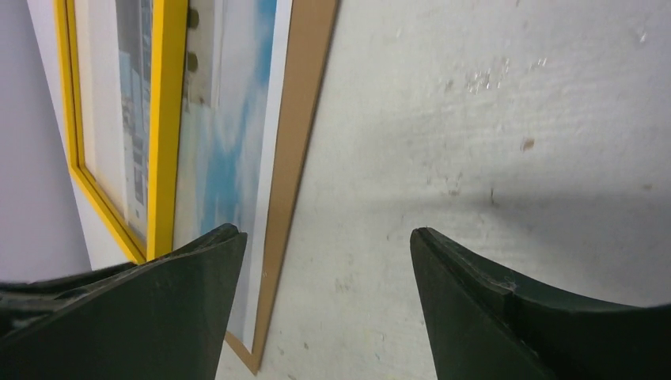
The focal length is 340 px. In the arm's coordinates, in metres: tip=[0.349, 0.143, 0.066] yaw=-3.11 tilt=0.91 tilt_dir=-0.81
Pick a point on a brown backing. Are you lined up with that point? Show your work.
Brown backing: at (308, 65)
Going straight down, the gripper lands at: (397, 202)
Gap right in the picture ≈ -0.065 m
Gap up in the picture ≈ 0.077 m
Picture right, in the arm's axes = (cos(yaw), sin(yaw)) = (cos(-3.11), sin(-3.11)) = (-1.000, -0.032)
Picture up, in the arm's axes = (-sin(yaw), cos(yaw)) = (0.032, -1.000)
Move = gap right × picture right + gap up × picture up = -0.065 × (-1.000, -0.032) + 0.077 × (0.032, -1.000) = (0.067, -0.075) m
Target = tip + move = (0.349, 0.143) + (0.067, -0.075) = (0.416, 0.068) m
Length of the move = √(0.067² + (-0.075)²) = 0.101 m
Lined up (within 0.02 m)? 0.101 ≥ 0.02, so no
